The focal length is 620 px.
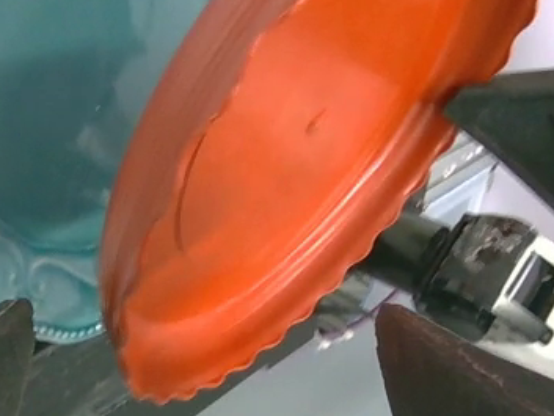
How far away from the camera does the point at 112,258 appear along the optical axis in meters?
0.123

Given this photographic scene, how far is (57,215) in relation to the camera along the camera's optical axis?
0.237 meters

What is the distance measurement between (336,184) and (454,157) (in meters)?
0.447

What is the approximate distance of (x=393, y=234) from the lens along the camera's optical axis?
479 mm

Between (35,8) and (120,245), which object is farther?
(35,8)

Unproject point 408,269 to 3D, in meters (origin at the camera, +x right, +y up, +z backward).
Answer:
(0.098, -0.046, -0.475)

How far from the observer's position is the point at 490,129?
9.17 inches

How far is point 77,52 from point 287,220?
0.324 ft

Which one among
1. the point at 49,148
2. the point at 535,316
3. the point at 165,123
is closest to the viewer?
the point at 165,123

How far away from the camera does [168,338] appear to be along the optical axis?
0.179m

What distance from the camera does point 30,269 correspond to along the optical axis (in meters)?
0.228

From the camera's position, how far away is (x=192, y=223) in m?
0.159

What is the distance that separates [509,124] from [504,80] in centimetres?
1.6

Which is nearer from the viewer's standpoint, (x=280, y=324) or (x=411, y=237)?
(x=280, y=324)

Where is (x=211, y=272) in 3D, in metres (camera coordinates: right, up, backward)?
(-0.020, -0.020, -0.186)

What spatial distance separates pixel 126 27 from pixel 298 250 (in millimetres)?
108

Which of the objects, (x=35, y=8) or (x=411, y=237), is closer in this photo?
(x=35, y=8)

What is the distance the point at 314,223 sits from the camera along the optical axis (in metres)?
0.226

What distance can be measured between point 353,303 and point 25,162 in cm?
38.6

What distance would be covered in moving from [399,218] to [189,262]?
1.102 feet

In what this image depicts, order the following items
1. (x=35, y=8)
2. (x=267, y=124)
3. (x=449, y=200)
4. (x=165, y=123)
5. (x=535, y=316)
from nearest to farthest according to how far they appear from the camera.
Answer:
(x=165, y=123) → (x=267, y=124) → (x=35, y=8) → (x=535, y=316) → (x=449, y=200)

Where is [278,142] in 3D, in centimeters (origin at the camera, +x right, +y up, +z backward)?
(0.0, 1.8, -17.1)

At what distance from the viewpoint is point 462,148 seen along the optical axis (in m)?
0.644
